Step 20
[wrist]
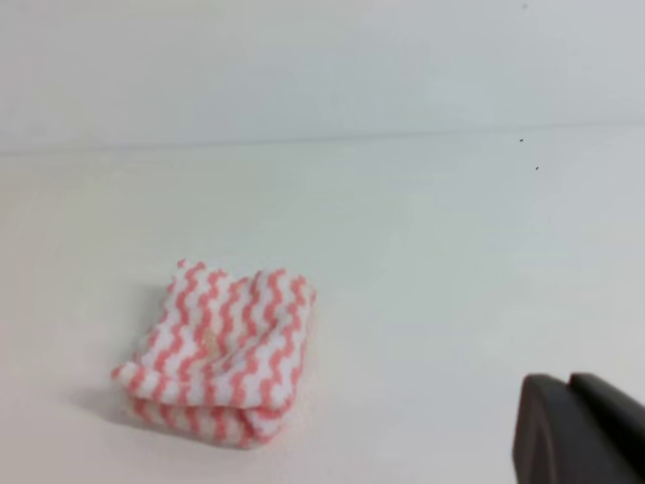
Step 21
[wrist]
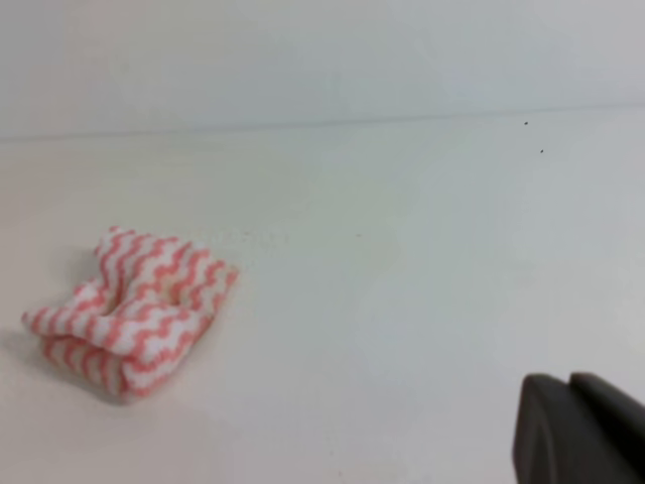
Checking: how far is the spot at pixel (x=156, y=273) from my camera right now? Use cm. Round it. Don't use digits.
forty centimetres
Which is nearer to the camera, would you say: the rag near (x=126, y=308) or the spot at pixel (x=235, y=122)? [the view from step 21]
the rag near (x=126, y=308)
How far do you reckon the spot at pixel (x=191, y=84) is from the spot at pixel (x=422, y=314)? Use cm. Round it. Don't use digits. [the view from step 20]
thirty-three centimetres
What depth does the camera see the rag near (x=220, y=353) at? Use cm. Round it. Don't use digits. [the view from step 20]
thirty-three centimetres
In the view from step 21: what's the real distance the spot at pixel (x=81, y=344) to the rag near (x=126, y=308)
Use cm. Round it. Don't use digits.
three centimetres
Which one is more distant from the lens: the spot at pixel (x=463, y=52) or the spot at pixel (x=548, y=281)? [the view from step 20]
the spot at pixel (x=463, y=52)
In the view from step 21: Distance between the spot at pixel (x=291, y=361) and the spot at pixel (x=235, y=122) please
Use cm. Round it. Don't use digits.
thirty-two centimetres
